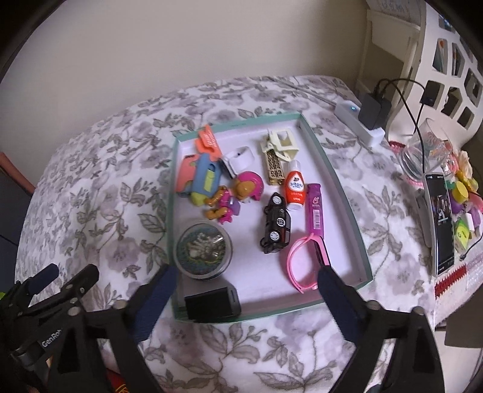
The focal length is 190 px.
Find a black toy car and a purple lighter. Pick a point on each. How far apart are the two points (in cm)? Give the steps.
Black toy car: pixel (277, 227), depth: about 20.1 cm
Purple lighter: pixel (314, 219), depth: about 22.0 cm
Gap in the image plane: about 5.1 cm
Depth gap = 22.0 - 20.1 = 1.9 cm
Distance = sqrt(gap in the image plane^2 + depth gap^2) = sqrt(5.1^2 + 1.9^2) = 5.4 cm
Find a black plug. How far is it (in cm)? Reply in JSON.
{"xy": [374, 107], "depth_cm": 21.9}
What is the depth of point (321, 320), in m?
0.177
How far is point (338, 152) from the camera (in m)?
0.280
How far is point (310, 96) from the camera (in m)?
0.360
